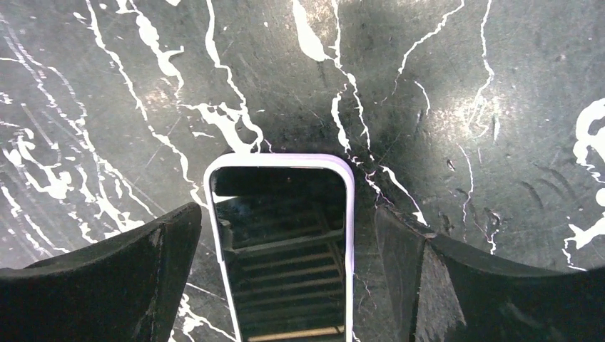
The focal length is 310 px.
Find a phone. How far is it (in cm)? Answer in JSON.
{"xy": [280, 194], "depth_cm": 15.6}
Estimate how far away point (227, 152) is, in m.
0.161
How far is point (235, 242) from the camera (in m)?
0.172
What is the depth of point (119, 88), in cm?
15.7
